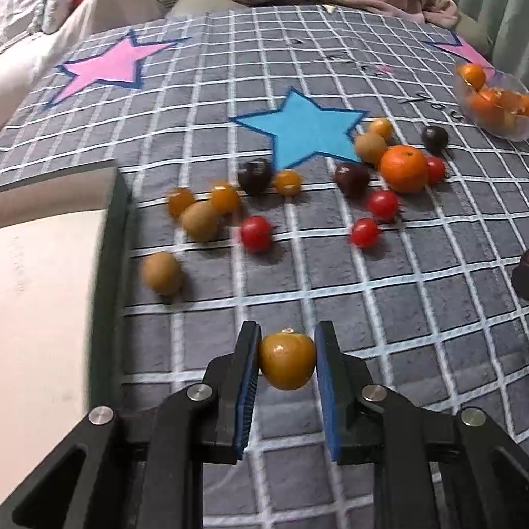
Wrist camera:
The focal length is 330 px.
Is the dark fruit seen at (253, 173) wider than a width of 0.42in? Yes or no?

Yes.

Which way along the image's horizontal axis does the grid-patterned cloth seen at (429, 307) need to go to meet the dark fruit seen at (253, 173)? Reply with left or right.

Left.

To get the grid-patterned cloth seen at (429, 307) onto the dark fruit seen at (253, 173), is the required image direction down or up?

Up.

